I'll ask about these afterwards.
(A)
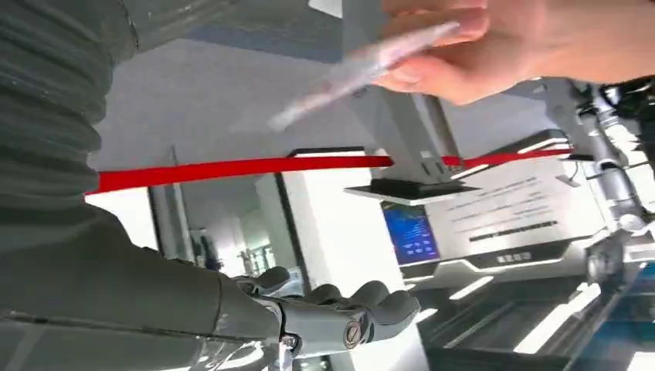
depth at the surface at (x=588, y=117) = 1.53 m
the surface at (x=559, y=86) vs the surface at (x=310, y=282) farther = the surface at (x=310, y=282)
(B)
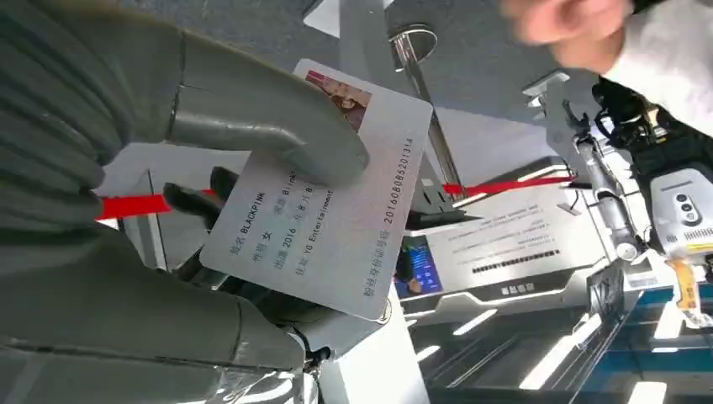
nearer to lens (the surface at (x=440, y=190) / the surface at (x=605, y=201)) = the surface at (x=440, y=190)
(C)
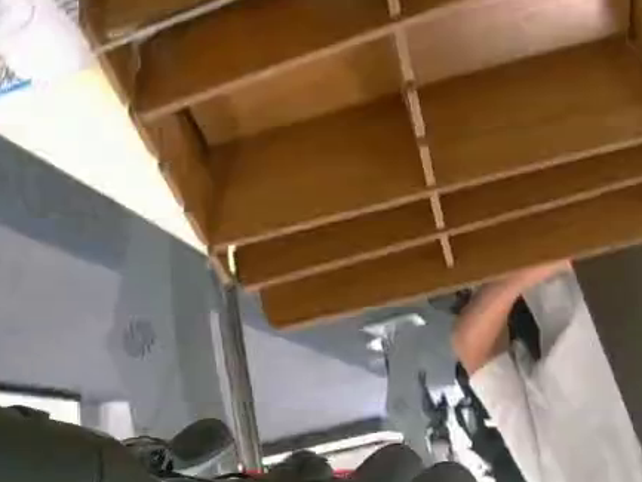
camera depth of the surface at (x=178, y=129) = 0.27 m
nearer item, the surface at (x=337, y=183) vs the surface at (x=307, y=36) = the surface at (x=307, y=36)
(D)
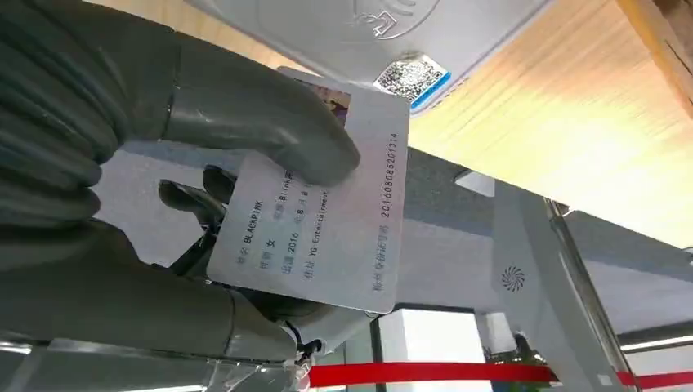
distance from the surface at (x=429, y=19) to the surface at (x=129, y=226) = 2.14 m
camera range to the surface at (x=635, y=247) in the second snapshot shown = 1.55 m
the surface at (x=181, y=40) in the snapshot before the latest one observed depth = 0.24 m
